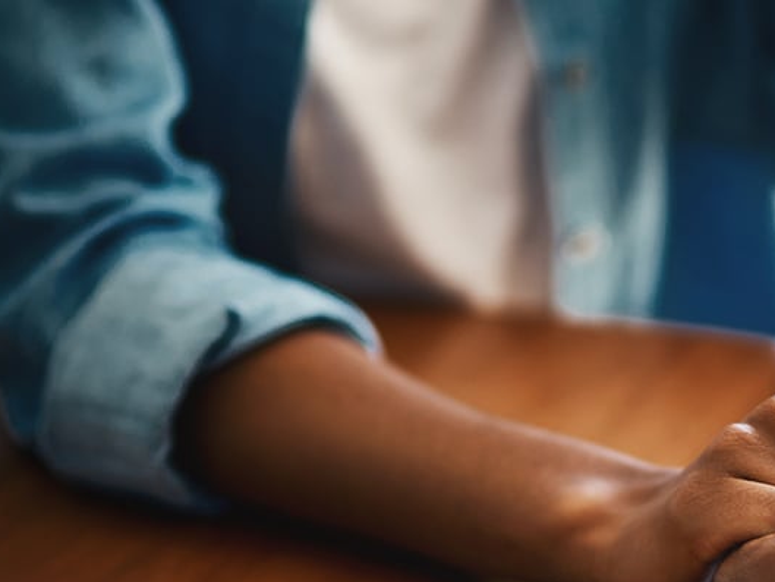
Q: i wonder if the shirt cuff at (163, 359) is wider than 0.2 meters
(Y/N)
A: N
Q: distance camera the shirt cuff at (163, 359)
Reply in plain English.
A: Depth: 0.740 meters.
